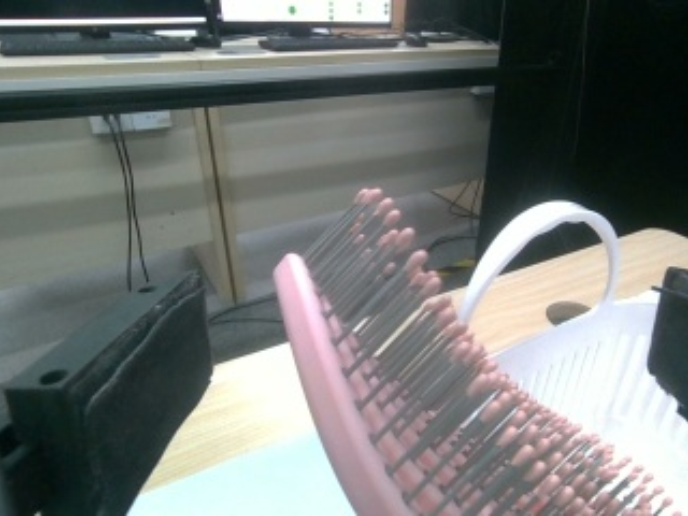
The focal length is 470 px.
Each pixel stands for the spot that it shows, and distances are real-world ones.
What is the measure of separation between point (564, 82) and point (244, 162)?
0.919 meters

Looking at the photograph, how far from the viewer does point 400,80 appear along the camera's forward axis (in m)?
1.017

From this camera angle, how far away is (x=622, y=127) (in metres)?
1.284

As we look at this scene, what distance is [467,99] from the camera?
5.240 ft

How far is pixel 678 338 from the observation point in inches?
2.86

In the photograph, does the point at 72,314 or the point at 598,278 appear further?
the point at 72,314

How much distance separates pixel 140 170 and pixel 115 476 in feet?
4.120

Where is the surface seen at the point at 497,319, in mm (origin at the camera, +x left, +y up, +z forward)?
(-131, -52, 388)

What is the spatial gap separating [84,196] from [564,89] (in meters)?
1.274

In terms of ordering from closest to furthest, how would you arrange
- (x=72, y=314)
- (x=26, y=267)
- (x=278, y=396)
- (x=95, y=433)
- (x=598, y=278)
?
1. (x=95, y=433)
2. (x=278, y=396)
3. (x=598, y=278)
4. (x=26, y=267)
5. (x=72, y=314)

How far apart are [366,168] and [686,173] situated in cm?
90.8

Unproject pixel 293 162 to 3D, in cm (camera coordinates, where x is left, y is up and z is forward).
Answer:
(14.7, 28.6, 141.2)

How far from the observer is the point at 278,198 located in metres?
1.445

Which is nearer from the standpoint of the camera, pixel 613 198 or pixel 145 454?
pixel 145 454

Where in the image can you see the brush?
(400, 388)

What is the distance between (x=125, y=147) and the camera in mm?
1162

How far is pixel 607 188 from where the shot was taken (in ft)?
4.480

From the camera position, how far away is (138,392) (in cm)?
7.2
